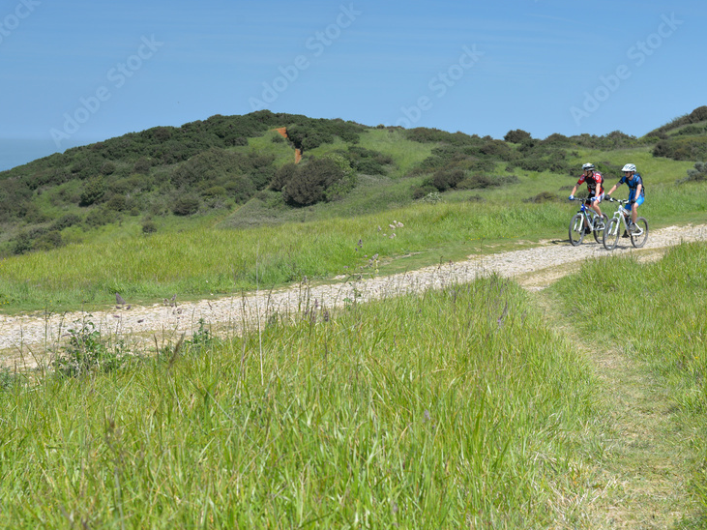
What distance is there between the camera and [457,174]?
118 feet

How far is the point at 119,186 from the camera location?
4312cm

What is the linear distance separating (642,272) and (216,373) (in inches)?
313

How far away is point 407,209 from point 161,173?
2709 centimetres

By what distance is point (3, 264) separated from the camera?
1468 cm

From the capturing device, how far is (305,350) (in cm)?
488

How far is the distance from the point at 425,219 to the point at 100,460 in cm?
1734

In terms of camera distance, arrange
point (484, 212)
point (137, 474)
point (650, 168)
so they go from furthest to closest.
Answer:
point (650, 168), point (484, 212), point (137, 474)

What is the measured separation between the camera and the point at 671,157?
144ft

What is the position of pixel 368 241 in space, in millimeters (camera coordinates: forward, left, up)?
(16321, -349, 567)

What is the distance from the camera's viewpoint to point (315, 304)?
566cm

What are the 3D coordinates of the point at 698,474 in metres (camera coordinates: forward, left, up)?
(3.89, -1.97, -1.19)

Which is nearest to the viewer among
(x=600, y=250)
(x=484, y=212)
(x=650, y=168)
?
(x=600, y=250)

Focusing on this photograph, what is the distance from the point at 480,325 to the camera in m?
6.14

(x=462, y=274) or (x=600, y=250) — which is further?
(x=600, y=250)

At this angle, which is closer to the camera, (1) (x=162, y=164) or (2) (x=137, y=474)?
(2) (x=137, y=474)

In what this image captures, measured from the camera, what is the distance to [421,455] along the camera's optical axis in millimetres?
3367

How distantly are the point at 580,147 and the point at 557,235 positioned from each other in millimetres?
39873

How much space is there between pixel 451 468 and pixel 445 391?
2.43 ft

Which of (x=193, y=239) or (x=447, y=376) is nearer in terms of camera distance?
(x=447, y=376)

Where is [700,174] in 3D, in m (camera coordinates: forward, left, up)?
(31.48, -16.08, 4.19)

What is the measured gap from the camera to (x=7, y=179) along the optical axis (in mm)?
50470

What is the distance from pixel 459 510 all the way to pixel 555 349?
3.04 metres
